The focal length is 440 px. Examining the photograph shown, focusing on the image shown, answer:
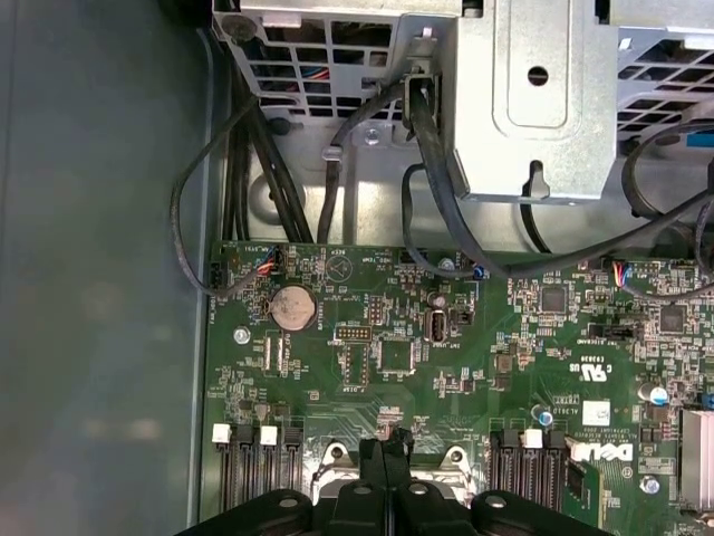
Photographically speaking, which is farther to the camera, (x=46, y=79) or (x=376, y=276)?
(x=376, y=276)

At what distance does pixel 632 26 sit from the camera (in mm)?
133

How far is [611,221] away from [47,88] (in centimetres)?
23.8

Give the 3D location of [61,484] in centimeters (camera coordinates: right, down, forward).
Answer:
(-7.1, 5.1, 10.6)

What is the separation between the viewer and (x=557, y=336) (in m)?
0.210

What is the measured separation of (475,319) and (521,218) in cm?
5.9

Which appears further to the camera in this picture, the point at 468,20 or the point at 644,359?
the point at 644,359

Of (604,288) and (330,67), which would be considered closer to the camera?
(330,67)

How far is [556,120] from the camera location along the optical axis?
0.422 feet

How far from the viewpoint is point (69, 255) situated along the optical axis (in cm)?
10.5

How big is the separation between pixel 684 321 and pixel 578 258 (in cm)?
6.4

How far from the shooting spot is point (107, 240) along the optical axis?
0.400 ft

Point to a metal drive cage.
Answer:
(537, 102)

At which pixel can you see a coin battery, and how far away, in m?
(293,303), 0.202 m

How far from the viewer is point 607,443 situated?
20.9cm

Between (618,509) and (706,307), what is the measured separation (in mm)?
106

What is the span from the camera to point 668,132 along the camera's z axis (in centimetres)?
20.0

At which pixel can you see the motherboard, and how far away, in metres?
[378,359], 0.208 metres

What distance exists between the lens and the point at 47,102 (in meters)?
0.094

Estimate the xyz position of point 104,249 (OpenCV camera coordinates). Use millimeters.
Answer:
(-69, -7, 120)
